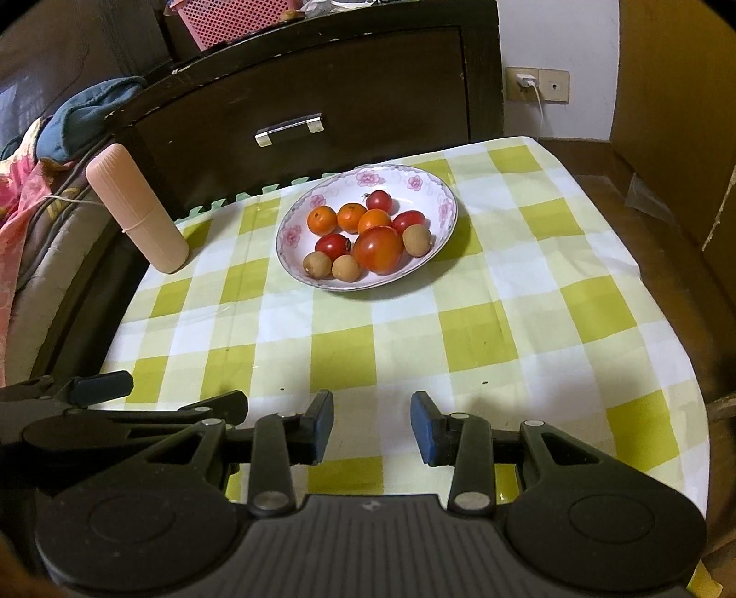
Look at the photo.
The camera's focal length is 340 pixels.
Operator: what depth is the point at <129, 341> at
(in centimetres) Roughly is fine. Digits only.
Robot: 34
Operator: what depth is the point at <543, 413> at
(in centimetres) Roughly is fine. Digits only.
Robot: 21
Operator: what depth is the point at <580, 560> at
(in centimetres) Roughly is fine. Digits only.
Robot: 4
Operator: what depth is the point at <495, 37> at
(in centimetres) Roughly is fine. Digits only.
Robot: 27
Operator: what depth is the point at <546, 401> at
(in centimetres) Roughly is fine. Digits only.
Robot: 22
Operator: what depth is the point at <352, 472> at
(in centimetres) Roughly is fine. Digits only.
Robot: 22
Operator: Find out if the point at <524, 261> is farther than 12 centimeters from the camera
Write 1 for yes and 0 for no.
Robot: 1
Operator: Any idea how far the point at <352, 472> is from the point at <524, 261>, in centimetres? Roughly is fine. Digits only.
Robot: 23
